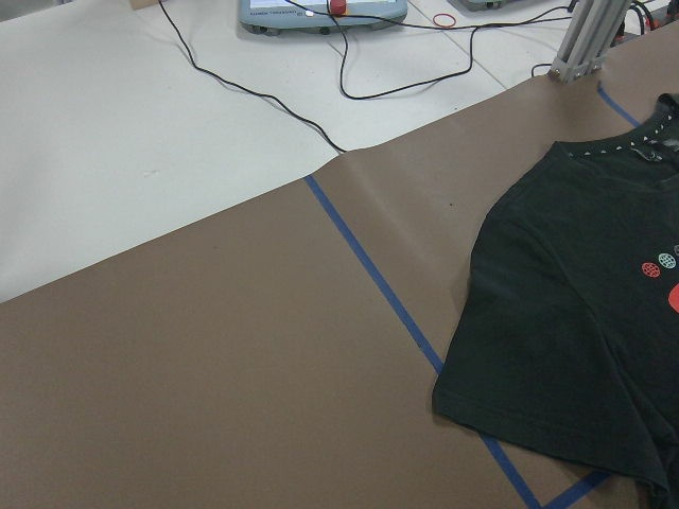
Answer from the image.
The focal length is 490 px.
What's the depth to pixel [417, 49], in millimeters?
About 858 millimeters.

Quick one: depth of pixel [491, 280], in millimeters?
Depth: 484 millimeters.

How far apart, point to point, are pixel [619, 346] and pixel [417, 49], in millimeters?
~612 millimeters

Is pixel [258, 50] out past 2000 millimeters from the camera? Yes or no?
no

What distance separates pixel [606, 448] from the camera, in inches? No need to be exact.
Looks like 16 inches.

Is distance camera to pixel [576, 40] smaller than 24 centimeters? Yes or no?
no

